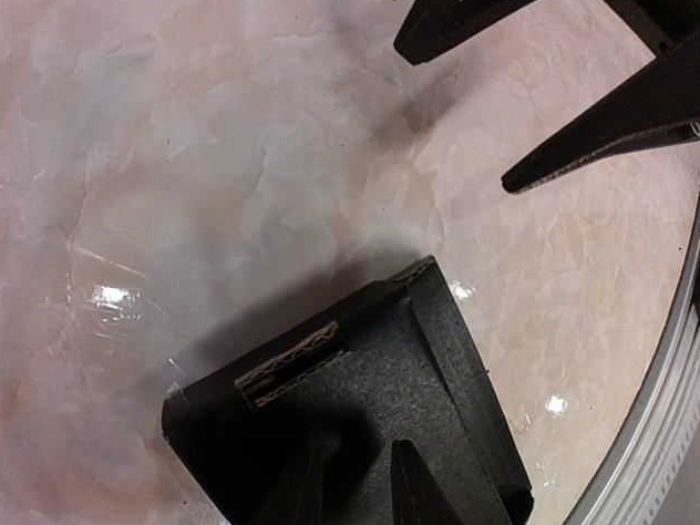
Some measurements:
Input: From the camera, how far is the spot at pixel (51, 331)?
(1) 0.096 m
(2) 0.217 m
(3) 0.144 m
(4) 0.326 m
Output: (1)
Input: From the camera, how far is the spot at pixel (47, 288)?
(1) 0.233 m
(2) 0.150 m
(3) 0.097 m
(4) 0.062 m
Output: (3)
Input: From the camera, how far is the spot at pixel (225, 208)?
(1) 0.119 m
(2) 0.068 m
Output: (1)
